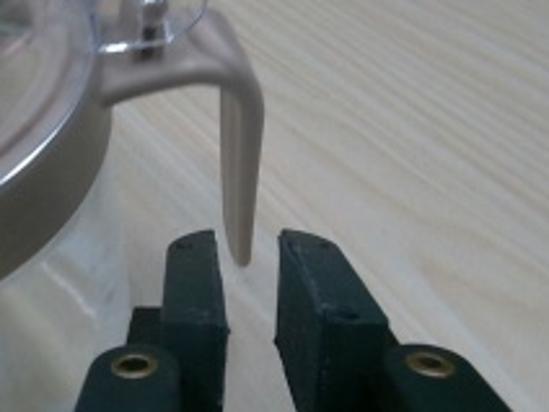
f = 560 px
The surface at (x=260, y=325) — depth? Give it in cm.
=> 16.0
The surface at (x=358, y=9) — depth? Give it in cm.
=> 27.0
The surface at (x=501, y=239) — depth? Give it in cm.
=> 19.3
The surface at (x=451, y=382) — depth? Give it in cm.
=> 7.0
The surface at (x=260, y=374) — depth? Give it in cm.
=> 15.0
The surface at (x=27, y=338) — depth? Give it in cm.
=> 14.2
